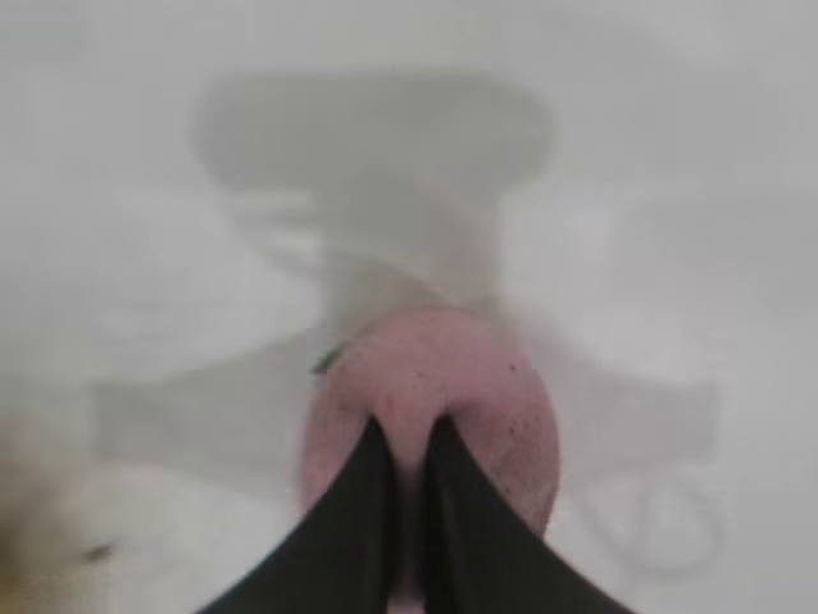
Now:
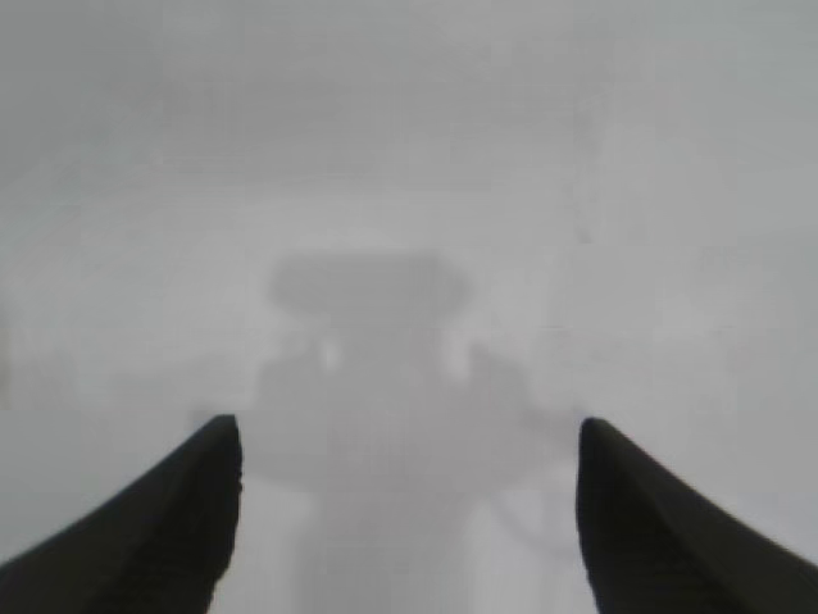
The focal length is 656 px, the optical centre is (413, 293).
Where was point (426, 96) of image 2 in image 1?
out of view
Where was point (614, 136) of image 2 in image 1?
out of view
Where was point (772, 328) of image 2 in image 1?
out of view
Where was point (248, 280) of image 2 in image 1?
out of view
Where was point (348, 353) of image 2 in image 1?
out of view
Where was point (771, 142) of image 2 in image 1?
out of view
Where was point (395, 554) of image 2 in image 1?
out of view
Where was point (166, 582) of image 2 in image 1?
on the gripper
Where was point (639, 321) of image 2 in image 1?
out of view
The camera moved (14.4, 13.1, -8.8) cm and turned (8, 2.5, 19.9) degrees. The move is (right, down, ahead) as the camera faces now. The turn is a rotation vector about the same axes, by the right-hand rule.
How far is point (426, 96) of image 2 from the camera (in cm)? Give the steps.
In image 1: out of view, so can't triangulate
Estimated depth ≈ 30.4 cm
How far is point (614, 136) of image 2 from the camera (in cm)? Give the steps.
In image 1: out of view, so can't triangulate
Estimated depth ≈ 30.9 cm
